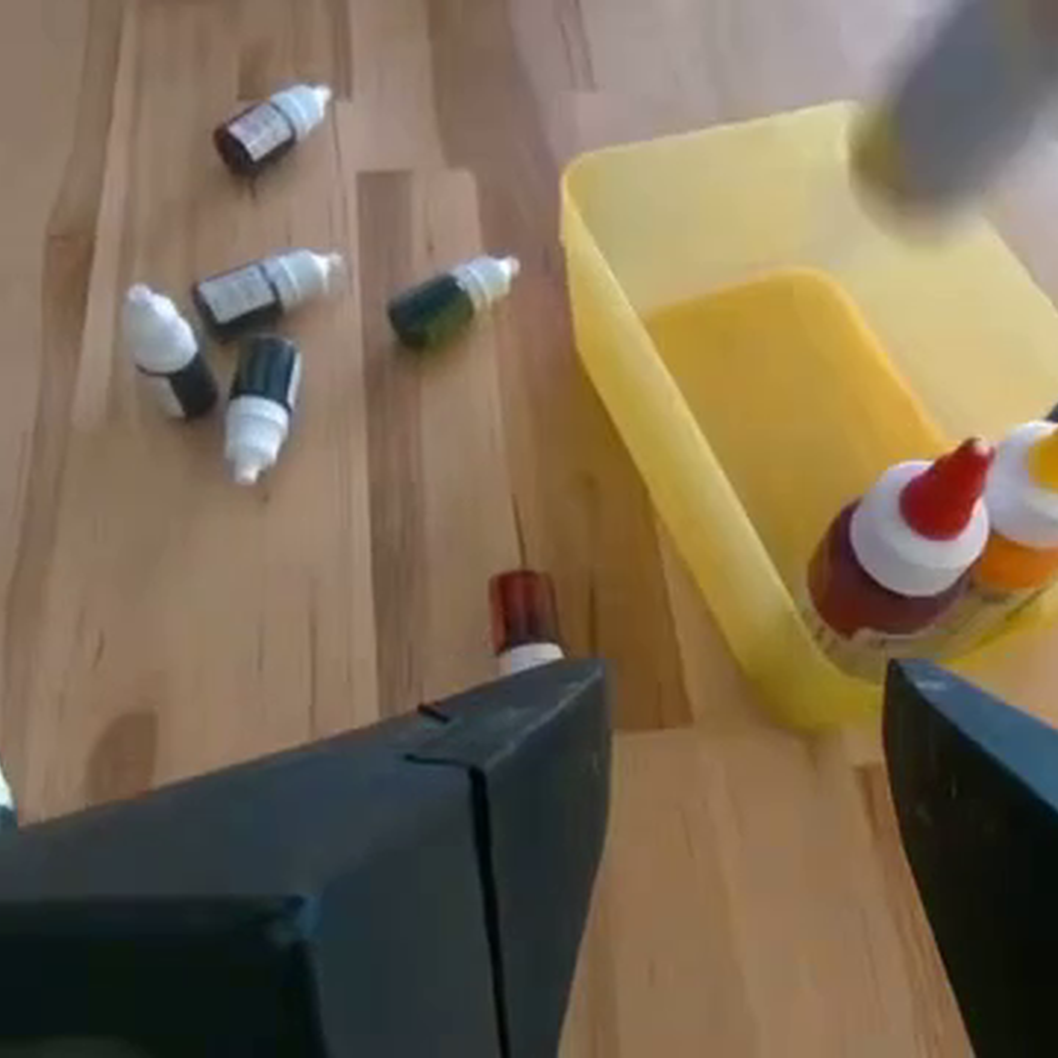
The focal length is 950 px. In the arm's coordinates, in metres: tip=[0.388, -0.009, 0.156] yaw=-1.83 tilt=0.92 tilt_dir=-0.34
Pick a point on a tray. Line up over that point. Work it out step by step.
Tray: pixel (739, 351)
Spot straight below the gripper: (647, 931)
Offset right in the picture: about 0.030 m
Offset up in the picture: about 0.195 m
Picture right, in the arm's axes = (cos(yaw), sin(yaw)) = (cos(-1.83), sin(-1.83)) = (-0.256, -0.967)
Picture up, in the arm's axes = (-sin(yaw), cos(yaw)) = (0.967, -0.256)
Move = offset right * picture right + offset up * picture up = 0.030 * (-0.256, -0.967) + 0.195 * (0.967, -0.256) = (0.181, -0.079) m
Goal = tip + move = (0.388, -0.009) + (0.181, -0.079) = (0.569, -0.088) m
Distance to move = sqrt(0.181^2 + (-0.079)^2) = 0.197 m
Lined up before moving (within 0.02 m)? 0.197 >= 0.02, so no
